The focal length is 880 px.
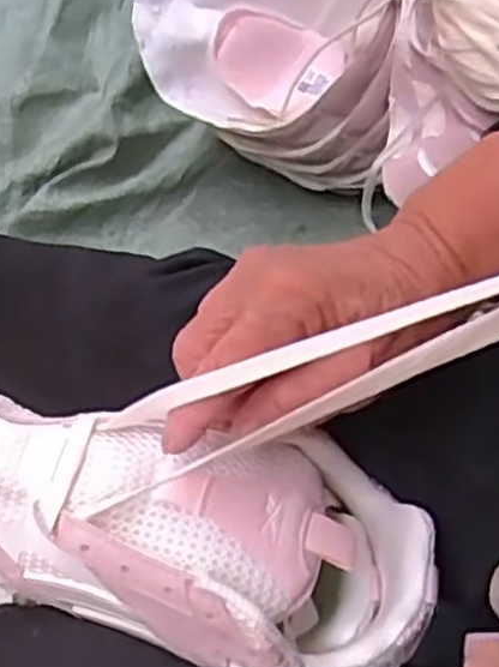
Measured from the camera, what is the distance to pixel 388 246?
0.34m

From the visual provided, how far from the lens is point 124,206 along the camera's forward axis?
2.710ft

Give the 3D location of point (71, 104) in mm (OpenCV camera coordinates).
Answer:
(-183, -234, 886)

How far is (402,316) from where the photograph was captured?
254 mm

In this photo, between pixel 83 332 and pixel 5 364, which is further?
pixel 5 364

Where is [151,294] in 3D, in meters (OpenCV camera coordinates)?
(-0.047, -0.019, 0.416)

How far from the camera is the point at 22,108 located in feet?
2.84

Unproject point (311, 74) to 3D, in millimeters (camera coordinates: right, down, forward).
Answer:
(53, -230, 788)

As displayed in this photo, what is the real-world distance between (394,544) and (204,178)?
1.789ft

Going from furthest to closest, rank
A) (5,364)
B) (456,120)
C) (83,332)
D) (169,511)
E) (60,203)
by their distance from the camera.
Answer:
(60,203), (456,120), (5,364), (83,332), (169,511)

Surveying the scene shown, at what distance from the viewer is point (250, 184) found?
851mm

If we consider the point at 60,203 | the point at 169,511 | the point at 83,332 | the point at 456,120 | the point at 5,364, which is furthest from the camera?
the point at 60,203

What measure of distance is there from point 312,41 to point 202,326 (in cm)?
52.6

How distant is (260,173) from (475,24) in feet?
0.86

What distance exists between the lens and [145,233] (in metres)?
0.84

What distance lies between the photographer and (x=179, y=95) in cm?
77.5

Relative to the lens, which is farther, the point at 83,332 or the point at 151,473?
the point at 83,332

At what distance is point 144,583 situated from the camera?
1.063 feet

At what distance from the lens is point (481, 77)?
26.03 inches

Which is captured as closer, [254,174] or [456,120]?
[456,120]

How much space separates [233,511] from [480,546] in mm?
120

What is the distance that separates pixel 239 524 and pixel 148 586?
0.04 meters

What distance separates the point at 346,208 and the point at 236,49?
18.1cm
